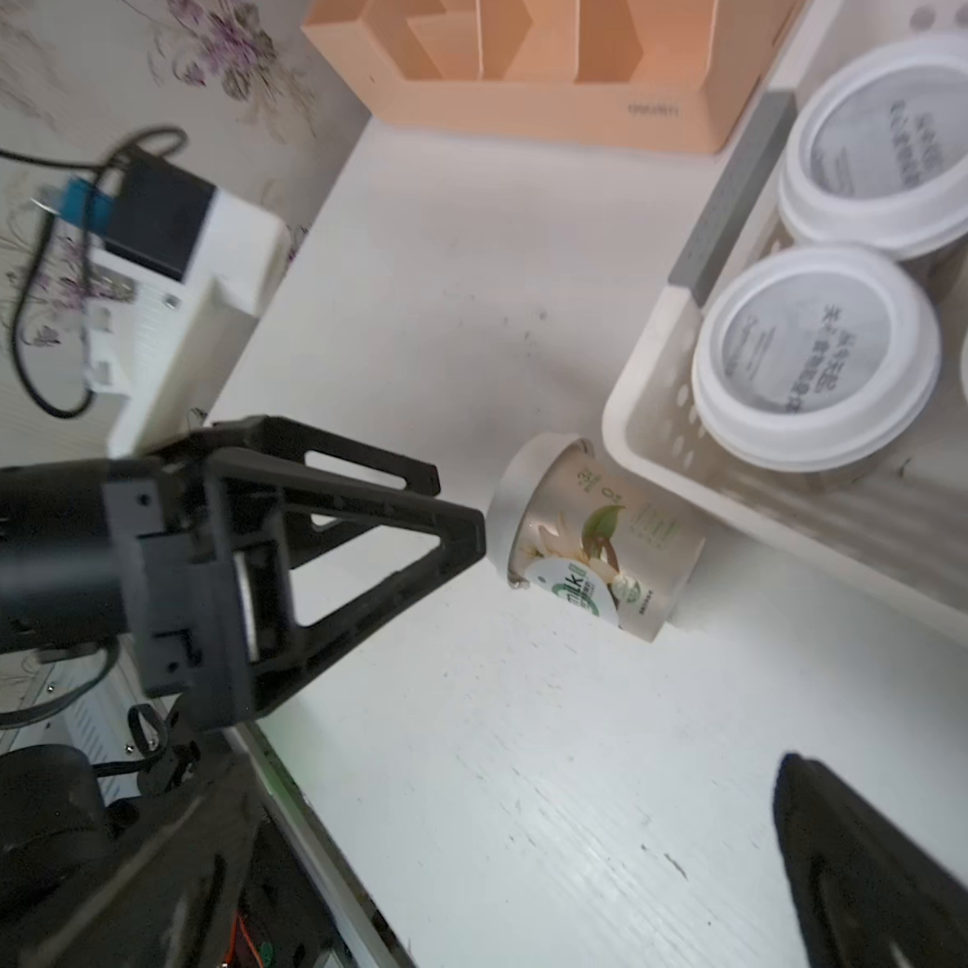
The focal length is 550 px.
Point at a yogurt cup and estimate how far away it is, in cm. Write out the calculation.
Pixel: (588, 534)
Edges: (498, 485), (684, 583)
Apparent size = sqrt((684 - 498)^2 + (583 - 485)^2) = 210 px
Real size: about 7.9 cm
Distance from the camera = focal length * real size / apparent size = 550 * 7.9 / 210 = 20.7 cm
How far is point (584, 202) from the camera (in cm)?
35.1
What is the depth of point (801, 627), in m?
0.223
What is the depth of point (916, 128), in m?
0.184
